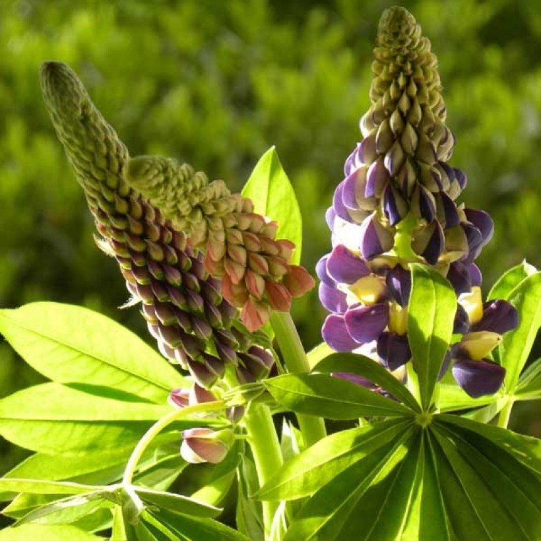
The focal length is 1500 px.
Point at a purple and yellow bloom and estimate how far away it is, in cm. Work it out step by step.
Pixel: (406, 221)
Opposite edges: (390, 10), (443, 371)
Size in pixels = √((443 − 390)² + (371 − 10)²) = 365 px
Actual size ≈ 14.0 cm
Distance from the camera = focal length × actual size ÷ size in pixels = 1500 × 14.0 ÷ 365 = 57.5 cm
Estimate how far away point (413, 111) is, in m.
0.558
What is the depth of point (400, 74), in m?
0.553
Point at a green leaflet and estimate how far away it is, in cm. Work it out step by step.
Pixel: (330, 459)
Opposite edges: (258, 497), (407, 421)
Size in pixels = √((407 − 258)² + (497 − 421)²) = 167 px
Actual size ≈ 6.3 cm
Distance from the camera = focal length × actual size ÷ size in pixels = 1500 × 6.3 ÷ 167 = 56.6 cm
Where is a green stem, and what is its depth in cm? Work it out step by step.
Pixel: (294, 366)
Opposite edges: (281, 312), (315, 441)
Size in pixels = √((315 − 281)² + (441 − 312)²) = 133 px
Actual size ≈ 5.3 cm
Distance from the camera = focal length × actual size ÷ size in pixels = 1500 × 5.3 ÷ 133 = 59.8 cm
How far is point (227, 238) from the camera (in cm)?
56.0
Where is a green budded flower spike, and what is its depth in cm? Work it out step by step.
Pixel: (144, 239)
Opposite edges: (43, 64), (223, 371)
Size in pixels = √((223 − 43)² + (371 − 64)²) = 356 px
Actual size ≈ 13.5 cm
Distance from the camera = focal length × actual size ÷ size in pixels = 1500 × 13.5 ÷ 356 = 56.9 cm
